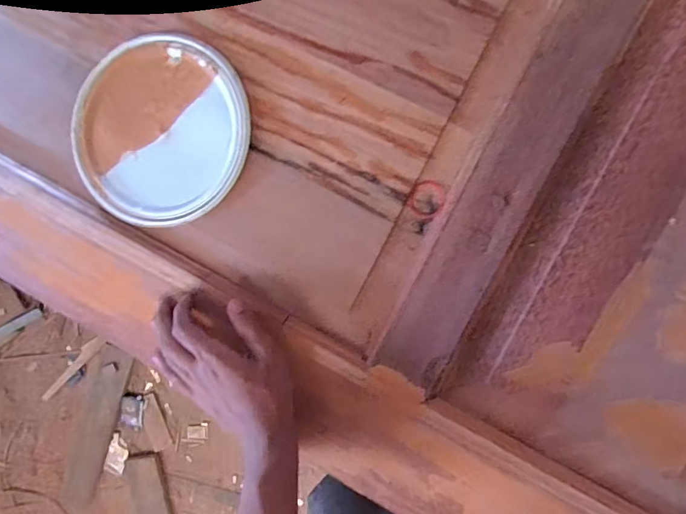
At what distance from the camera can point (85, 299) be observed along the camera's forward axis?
1.438 ft

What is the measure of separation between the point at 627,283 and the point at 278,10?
395 mm

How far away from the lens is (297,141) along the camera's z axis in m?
0.406

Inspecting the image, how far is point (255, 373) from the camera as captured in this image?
372 millimetres

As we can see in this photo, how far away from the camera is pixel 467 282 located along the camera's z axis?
38.4 centimetres

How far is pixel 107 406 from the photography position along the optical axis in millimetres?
1418

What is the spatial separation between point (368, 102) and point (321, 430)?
0.998ft

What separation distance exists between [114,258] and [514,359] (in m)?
0.392

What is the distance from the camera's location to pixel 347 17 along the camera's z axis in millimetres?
399

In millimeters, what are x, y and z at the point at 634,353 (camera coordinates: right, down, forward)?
(247, 82, 371)

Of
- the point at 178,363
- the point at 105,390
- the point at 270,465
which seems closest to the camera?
the point at 270,465

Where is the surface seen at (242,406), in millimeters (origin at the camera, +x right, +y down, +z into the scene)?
(-84, 125, 367)

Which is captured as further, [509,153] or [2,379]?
[2,379]

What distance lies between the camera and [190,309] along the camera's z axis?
1.356 ft

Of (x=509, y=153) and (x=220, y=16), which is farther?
(x=220, y=16)

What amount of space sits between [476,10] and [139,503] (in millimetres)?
1672

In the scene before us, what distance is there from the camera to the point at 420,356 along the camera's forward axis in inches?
15.32

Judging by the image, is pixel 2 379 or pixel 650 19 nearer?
pixel 650 19

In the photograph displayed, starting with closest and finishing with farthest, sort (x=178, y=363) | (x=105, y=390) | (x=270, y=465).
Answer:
1. (x=270, y=465)
2. (x=178, y=363)
3. (x=105, y=390)

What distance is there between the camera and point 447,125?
0.392 m

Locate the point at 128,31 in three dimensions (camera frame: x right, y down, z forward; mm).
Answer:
(-212, -224, 434)

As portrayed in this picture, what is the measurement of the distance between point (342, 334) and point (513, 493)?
0.203 m

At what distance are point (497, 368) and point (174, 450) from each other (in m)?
1.353
